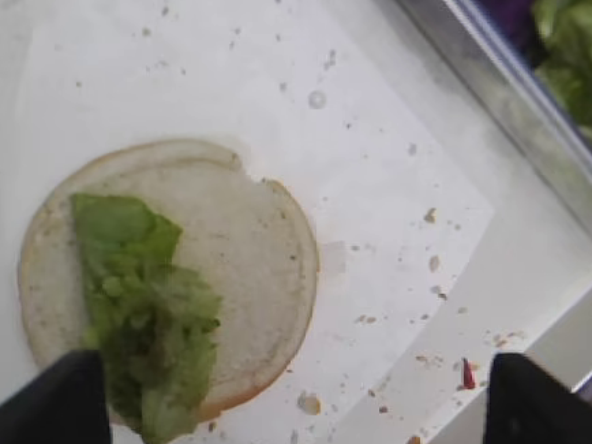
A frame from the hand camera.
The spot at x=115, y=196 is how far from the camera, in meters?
0.203

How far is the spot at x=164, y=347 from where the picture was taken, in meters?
0.196

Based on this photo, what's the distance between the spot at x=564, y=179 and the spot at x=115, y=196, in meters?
0.141

